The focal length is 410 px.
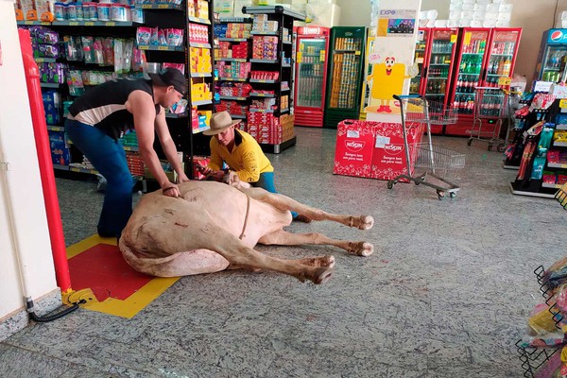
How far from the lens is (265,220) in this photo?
321 centimetres

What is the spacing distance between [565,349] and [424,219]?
2.78 meters

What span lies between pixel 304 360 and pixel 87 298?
1459 mm

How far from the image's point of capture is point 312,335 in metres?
2.31

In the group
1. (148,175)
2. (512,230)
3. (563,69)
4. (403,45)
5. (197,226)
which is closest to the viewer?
(197,226)

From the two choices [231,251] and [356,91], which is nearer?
[231,251]

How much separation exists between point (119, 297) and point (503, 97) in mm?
8358

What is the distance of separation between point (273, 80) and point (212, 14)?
234 cm

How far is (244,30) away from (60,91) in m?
3.24

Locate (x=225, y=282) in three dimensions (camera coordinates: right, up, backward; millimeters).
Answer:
(-408, -653, -2867)

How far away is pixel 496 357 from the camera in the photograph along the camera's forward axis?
7.16 ft

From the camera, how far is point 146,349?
2.17m

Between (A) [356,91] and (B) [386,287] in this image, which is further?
(A) [356,91]

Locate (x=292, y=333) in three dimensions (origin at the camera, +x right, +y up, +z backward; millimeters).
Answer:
(51, -820, -2326)

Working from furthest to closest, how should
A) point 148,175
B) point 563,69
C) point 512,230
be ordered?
1. point 563,69
2. point 148,175
3. point 512,230

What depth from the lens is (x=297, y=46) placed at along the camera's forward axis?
9.95 meters

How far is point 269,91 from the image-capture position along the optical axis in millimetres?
7199

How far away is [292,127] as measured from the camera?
25.6ft

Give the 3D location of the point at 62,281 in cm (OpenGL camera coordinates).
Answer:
(-139, -58, -257)

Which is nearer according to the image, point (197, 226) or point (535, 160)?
point (197, 226)

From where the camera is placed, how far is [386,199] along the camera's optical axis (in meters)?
4.84

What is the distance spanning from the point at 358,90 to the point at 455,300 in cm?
787

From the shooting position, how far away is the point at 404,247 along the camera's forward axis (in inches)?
139
